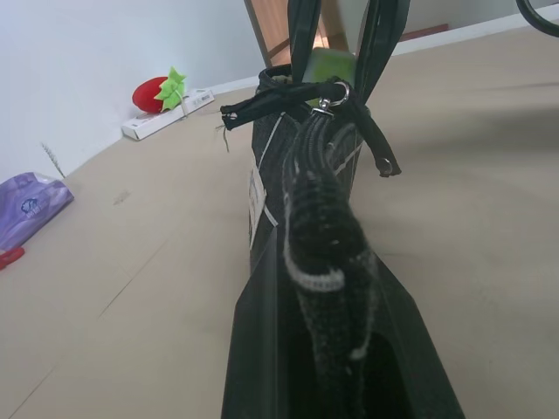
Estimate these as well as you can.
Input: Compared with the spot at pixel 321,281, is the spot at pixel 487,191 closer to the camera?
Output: no
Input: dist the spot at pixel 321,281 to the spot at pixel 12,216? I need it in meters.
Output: 0.496 m
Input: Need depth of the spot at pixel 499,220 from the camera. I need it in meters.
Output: 0.199 m
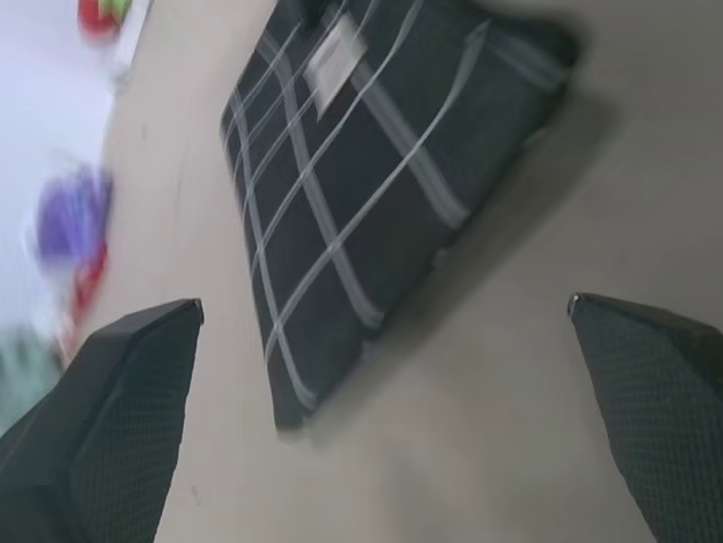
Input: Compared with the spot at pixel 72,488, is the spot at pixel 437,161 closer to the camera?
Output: no
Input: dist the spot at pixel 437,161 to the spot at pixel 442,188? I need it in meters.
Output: 0.008 m
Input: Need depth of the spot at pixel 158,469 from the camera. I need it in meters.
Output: 0.076 m
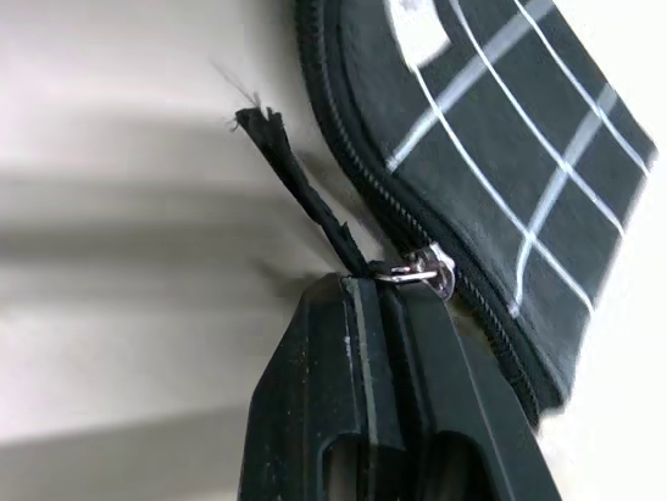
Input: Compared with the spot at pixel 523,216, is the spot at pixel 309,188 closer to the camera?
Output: yes
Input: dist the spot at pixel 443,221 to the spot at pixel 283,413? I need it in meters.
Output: 0.063 m
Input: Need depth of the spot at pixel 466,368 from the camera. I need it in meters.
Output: 0.065 m
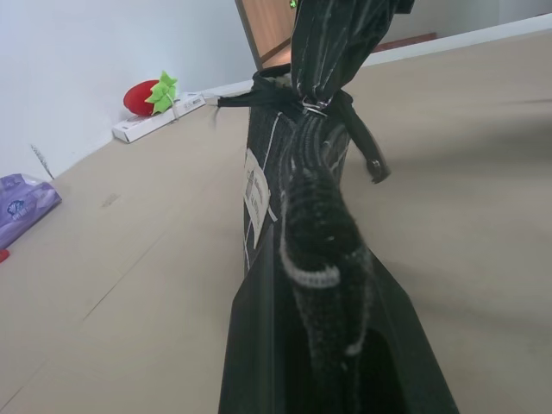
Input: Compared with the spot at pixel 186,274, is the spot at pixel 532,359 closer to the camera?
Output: yes
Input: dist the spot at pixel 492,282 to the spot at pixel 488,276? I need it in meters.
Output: 0.004 m
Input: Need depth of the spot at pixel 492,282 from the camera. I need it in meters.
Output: 0.168 m
